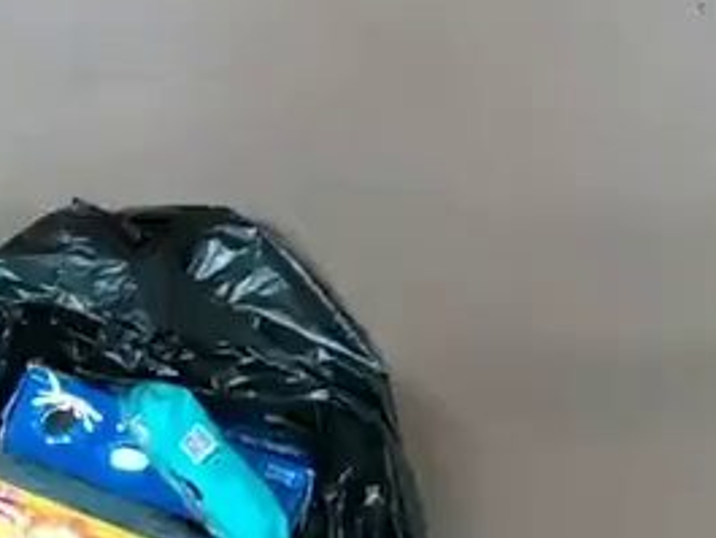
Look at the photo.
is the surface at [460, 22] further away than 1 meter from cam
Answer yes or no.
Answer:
No
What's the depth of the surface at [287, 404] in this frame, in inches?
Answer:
24.2 inches
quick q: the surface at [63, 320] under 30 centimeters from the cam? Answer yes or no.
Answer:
No
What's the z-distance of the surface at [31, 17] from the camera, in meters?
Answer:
0.617 meters
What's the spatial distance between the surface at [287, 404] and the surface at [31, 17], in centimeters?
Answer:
27.6 centimeters
